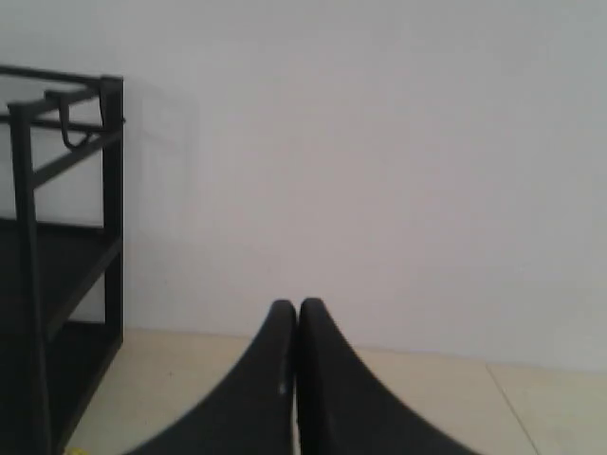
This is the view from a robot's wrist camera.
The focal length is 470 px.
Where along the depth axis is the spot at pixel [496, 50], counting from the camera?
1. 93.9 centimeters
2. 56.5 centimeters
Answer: 2. 56.5 centimeters
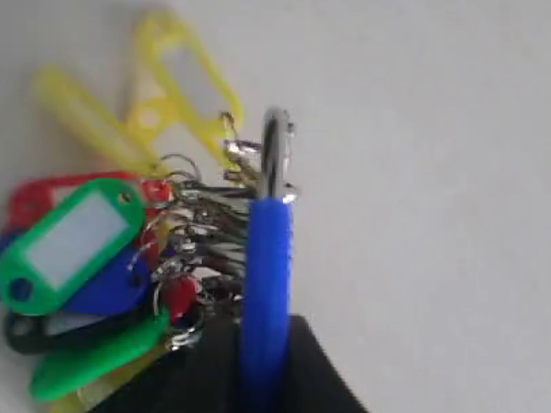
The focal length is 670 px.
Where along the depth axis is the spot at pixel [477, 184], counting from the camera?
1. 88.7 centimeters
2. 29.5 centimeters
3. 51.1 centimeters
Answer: 2. 29.5 centimeters
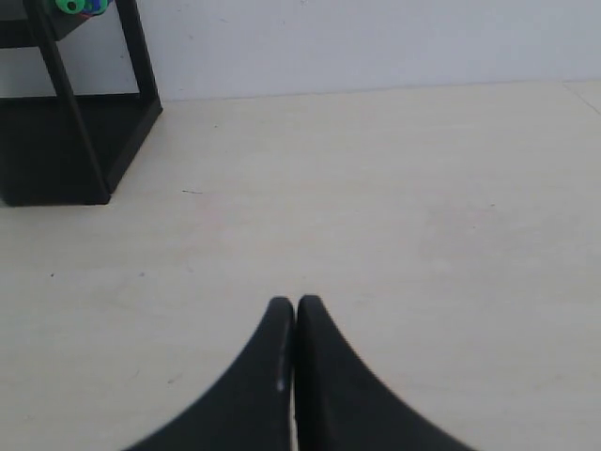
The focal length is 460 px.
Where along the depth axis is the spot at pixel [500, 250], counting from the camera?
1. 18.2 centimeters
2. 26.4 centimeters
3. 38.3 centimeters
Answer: 3. 38.3 centimeters
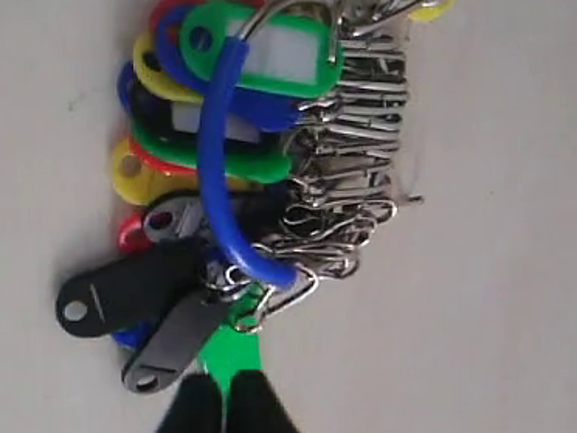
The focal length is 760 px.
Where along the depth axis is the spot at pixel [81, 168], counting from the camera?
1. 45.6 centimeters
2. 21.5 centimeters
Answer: 2. 21.5 centimeters
